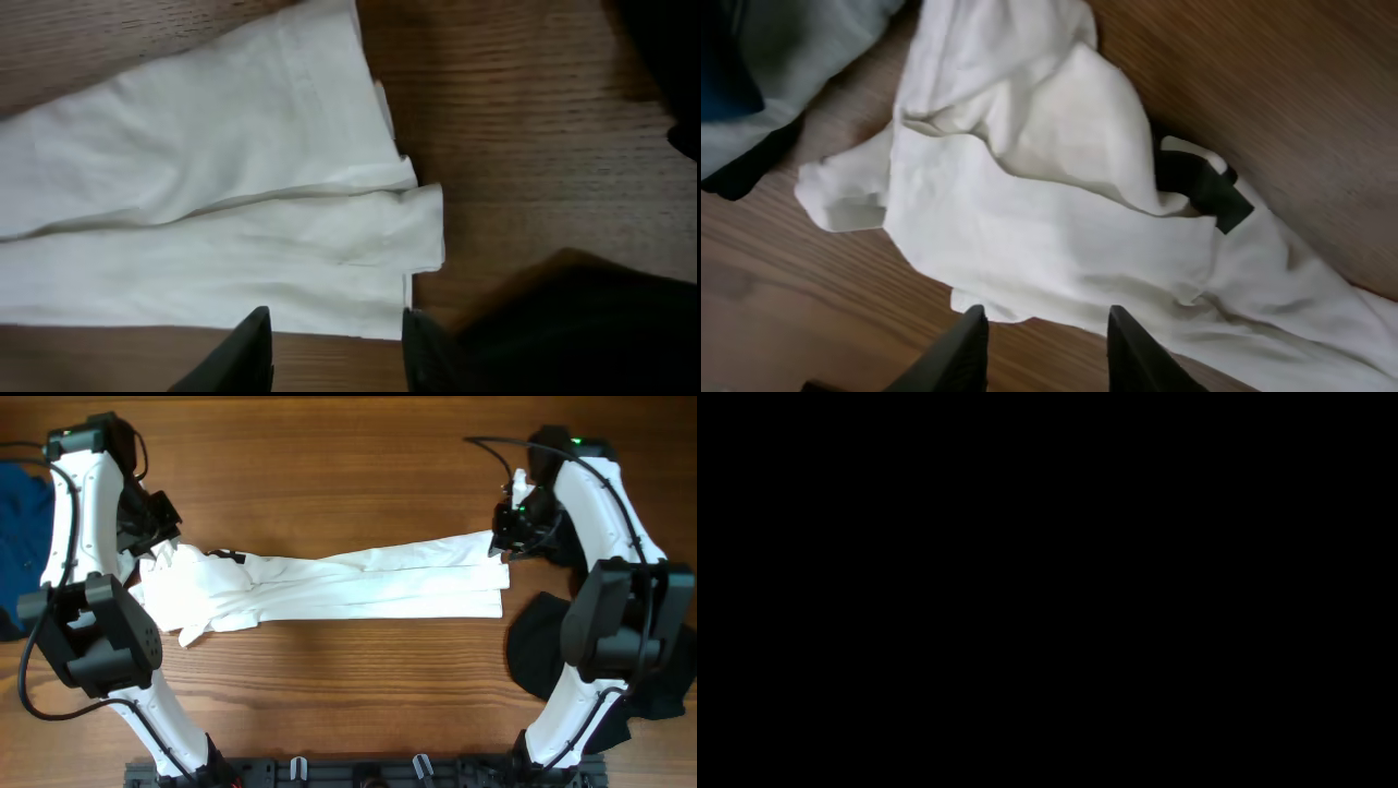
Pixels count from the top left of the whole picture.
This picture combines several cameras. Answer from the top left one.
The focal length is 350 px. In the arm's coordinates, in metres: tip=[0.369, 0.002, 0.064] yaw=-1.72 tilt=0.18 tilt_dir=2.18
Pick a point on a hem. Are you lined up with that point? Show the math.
Hem: pixel (424, 261)
Going straight down, the gripper lands at: (367, 187)
Offset right in the picture ≈ 0.029 m
Offset up in the picture ≈ -0.035 m
Picture right, in the arm's axes = (cos(yaw), sin(yaw)) = (cos(-1.72), sin(-1.72)) = (-0.149, -0.989)
Picture up, in the arm's axes = (-sin(yaw), cos(yaw)) = (0.989, -0.149)
Move = offset right × picture right + offset up × picture up = 0.029 × (-0.149, -0.989) + (-0.035) × (0.989, -0.149) = (-0.039, -0.023) m
Goal = tip + move = (0.369, 0.002) + (-0.039, -0.023) = (0.330, -0.021) m
Length of the move = √((-0.039)² + (-0.023)²) = 0.045 m
Lined up (within 0.02 m)? 0.045 ≥ 0.02, so no
